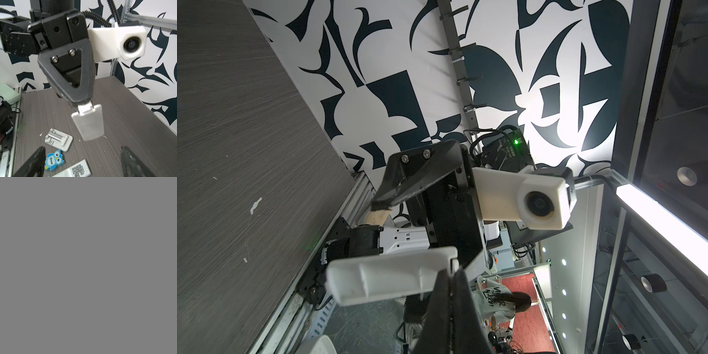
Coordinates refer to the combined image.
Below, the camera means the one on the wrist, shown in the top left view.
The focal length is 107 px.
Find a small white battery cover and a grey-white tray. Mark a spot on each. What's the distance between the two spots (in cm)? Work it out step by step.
Small white battery cover: pixel (89, 124), depth ~ 9.2 cm
Grey-white tray: pixel (58, 140), depth ~ 45.1 cm
Difference across the image ~ 20.2 cm
Depth difference = 45.1 - 9.2 = 35.9 cm
Straight-line distance = sqrt(difference across the image**2 + depth difference**2) = sqrt(20.2**2 + 35.9**2) = 41.2 cm
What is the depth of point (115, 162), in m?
0.418
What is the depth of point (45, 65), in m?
0.117
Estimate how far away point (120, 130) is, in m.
0.522
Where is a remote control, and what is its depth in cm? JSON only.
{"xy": [72, 173], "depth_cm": 36.6}
